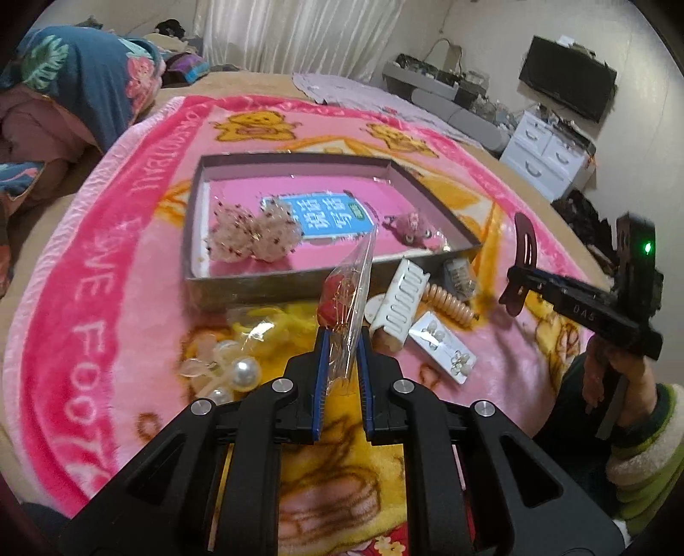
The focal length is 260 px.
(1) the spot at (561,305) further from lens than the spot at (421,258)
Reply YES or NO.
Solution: NO.
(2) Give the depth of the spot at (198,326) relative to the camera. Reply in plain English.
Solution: About 176 millimeters from the camera.
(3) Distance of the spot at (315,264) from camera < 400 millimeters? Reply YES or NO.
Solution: YES.
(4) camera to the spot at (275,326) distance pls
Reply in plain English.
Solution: It's 160 millimeters away.
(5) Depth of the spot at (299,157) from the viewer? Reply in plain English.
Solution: I'd estimate 353 millimeters.
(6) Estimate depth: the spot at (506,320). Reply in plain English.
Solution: About 258 millimeters from the camera.
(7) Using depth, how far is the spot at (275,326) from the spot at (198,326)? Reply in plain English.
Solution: About 69 millimeters, straight-line.
